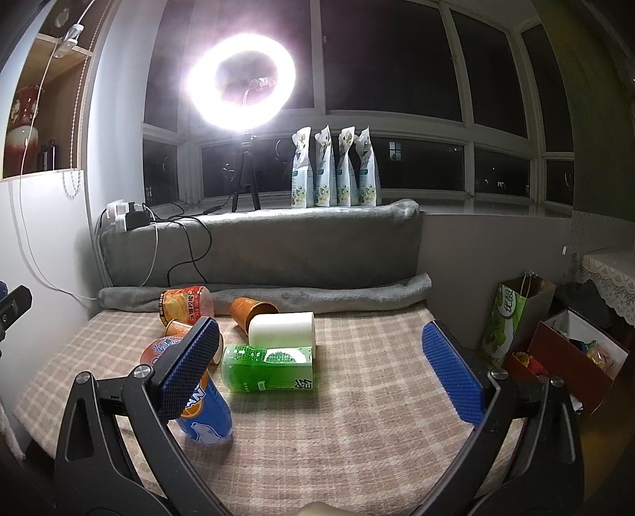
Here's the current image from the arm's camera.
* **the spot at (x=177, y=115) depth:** 1003mm
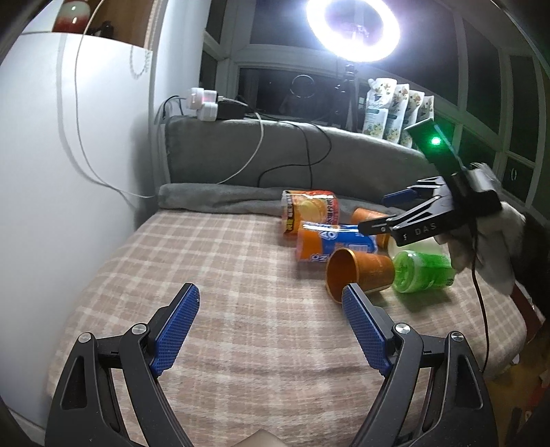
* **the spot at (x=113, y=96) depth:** 254mm
